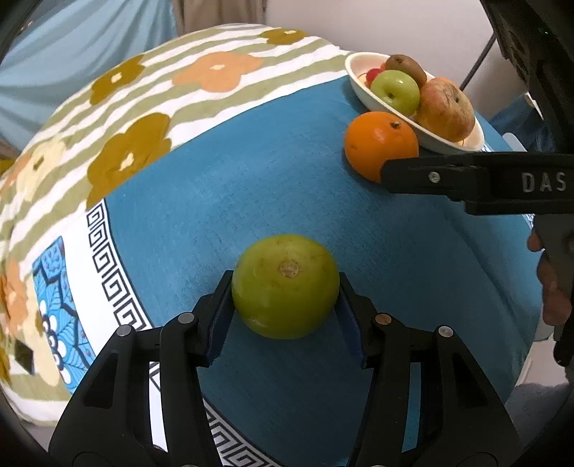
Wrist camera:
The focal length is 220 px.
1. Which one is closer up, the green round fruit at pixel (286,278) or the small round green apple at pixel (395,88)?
the green round fruit
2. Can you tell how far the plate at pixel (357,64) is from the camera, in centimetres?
22 centimetres
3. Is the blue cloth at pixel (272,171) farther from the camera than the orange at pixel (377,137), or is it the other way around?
the blue cloth
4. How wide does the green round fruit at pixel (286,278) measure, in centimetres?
5 centimetres
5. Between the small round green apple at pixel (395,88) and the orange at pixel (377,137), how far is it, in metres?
0.08 metres
